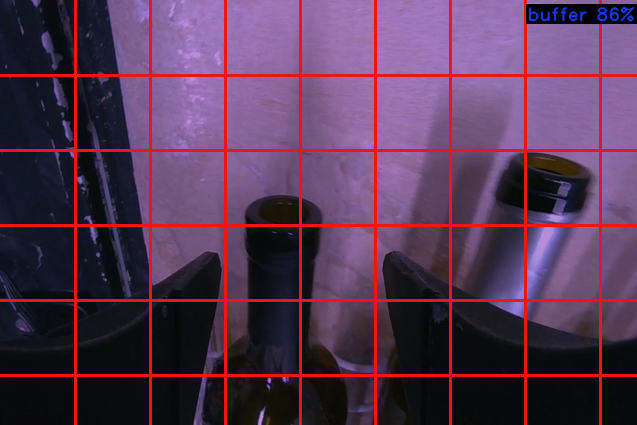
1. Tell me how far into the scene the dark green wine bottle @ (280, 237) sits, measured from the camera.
approximately 13.1 cm
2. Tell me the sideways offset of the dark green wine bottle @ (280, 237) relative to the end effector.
left: 0.7 cm
